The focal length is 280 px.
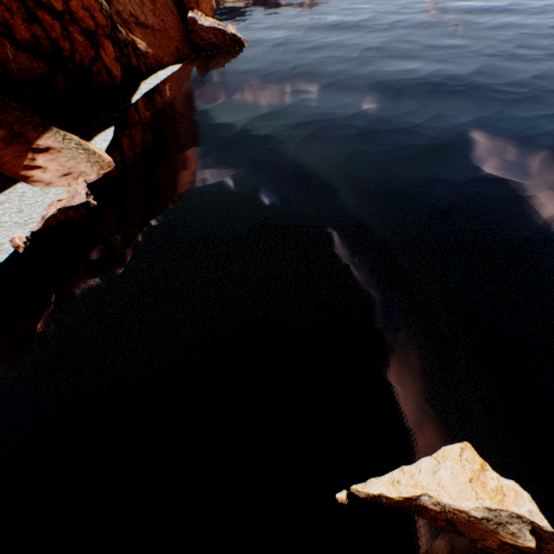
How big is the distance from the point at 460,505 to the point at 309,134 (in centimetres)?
1641

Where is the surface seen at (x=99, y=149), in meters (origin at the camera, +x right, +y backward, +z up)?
(-9.73, -15.16, 6.99)

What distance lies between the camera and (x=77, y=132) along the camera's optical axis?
52.2 ft

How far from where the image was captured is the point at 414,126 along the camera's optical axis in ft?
52.2

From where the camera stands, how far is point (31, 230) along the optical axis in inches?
449

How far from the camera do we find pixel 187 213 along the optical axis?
38.7 ft

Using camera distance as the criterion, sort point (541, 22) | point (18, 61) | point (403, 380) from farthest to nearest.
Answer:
point (541, 22)
point (18, 61)
point (403, 380)

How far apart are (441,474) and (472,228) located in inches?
343

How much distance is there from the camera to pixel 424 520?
5527 millimetres

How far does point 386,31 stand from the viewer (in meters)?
29.6

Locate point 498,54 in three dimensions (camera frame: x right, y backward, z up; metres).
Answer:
(18.68, -23.39, 18.75)

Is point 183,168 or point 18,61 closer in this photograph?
point 183,168

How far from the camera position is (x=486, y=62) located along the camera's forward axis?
22.3 meters

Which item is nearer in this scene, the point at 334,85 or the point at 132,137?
the point at 132,137

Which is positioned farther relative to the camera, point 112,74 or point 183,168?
point 112,74

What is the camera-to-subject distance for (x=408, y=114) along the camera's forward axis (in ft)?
55.6

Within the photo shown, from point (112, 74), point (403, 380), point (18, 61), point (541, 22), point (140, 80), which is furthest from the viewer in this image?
point (541, 22)

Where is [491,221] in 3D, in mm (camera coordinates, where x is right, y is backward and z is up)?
(8399, -10859, 2189)

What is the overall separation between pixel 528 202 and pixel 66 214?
63.6 feet

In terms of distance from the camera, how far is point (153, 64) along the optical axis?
22828mm

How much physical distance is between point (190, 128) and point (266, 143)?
5.11m

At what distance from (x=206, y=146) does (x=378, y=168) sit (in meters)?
9.26

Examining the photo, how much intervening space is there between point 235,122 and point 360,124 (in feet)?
24.6
